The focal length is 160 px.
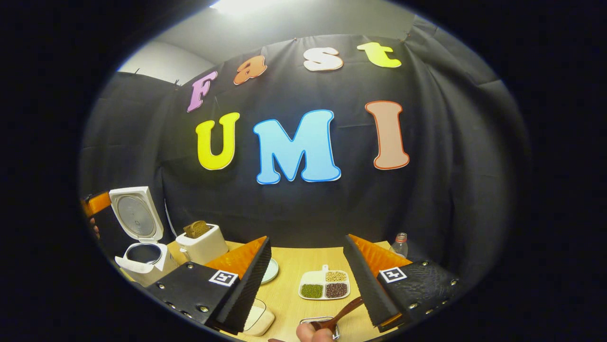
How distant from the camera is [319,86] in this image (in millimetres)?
530

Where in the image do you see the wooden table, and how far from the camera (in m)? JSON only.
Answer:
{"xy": [298, 266], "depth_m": 0.478}

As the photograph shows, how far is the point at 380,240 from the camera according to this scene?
53.4 centimetres

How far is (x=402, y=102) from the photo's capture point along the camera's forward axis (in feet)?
1.498

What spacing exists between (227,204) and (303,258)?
446 mm

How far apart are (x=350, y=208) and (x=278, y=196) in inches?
11.24

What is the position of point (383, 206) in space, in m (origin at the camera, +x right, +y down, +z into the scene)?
(0.307, 0.142, 0.515)

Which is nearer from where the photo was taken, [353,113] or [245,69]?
[353,113]

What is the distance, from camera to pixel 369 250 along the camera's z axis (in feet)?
0.343

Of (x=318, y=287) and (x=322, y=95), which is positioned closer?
(x=318, y=287)

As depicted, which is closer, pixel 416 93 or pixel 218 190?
pixel 416 93

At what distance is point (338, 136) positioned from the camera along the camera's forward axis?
1.723 ft

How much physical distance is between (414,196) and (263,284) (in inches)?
26.51

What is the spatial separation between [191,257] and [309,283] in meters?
0.451

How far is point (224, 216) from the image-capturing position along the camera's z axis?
0.665 metres

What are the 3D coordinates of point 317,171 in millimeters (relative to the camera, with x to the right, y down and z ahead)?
(51, -12, 549)

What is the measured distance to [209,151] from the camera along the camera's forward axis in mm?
654

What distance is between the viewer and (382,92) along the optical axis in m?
0.473
